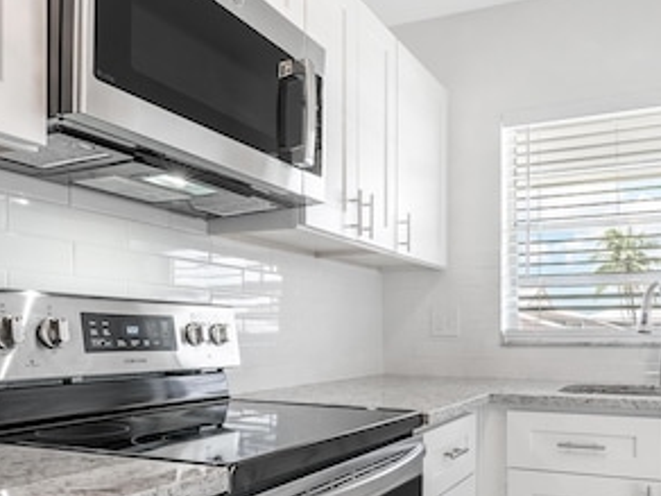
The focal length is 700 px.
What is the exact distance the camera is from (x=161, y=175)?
1541 mm

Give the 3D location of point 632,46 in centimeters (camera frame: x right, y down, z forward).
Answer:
(121, -79, 278)

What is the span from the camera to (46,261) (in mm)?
1553

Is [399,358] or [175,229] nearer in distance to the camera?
[175,229]

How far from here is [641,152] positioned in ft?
9.02

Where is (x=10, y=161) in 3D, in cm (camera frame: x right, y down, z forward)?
(-62, -16, 143)

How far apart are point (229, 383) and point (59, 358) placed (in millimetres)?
707

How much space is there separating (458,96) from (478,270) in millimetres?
781

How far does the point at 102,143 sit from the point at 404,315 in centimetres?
194

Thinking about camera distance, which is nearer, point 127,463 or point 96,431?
point 127,463

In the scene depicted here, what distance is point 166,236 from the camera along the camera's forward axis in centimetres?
190

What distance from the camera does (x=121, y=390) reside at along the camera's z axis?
1.52 metres

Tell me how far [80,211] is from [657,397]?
174 centimetres

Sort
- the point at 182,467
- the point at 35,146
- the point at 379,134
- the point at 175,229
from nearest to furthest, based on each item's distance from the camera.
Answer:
the point at 182,467 < the point at 35,146 < the point at 175,229 < the point at 379,134

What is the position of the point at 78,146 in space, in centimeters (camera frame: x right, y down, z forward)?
(-45, -18, 133)

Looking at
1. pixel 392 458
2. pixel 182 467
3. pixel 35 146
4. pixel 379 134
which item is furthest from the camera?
pixel 379 134

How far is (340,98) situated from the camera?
6.92 ft

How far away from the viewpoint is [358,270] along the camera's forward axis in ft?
9.58

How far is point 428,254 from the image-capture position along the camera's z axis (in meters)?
2.81

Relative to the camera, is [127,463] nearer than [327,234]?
Yes

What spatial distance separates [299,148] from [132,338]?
0.59 metres

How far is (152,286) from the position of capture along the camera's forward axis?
72.0 inches

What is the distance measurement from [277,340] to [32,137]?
127cm
